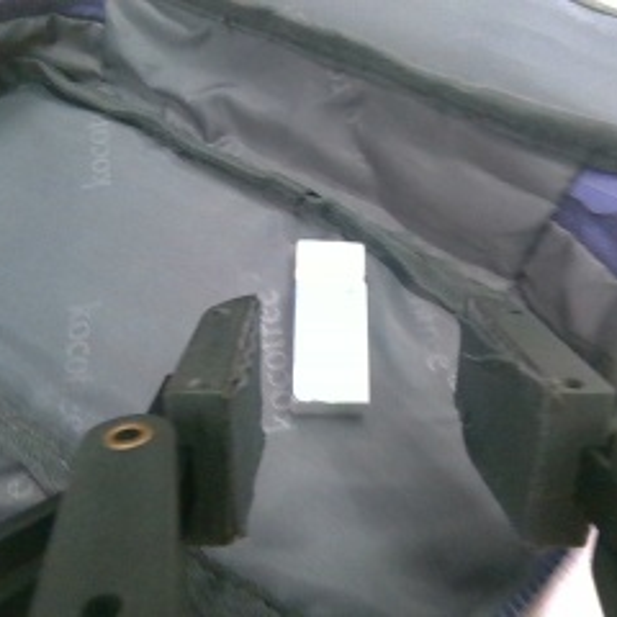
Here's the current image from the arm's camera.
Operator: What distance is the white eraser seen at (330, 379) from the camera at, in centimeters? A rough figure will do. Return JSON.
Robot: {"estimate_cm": 13}
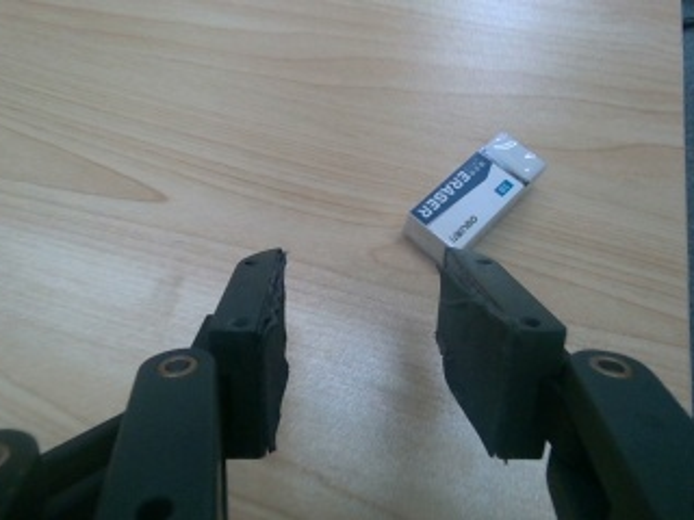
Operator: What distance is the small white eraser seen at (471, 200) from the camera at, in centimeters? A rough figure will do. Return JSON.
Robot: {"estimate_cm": 13}
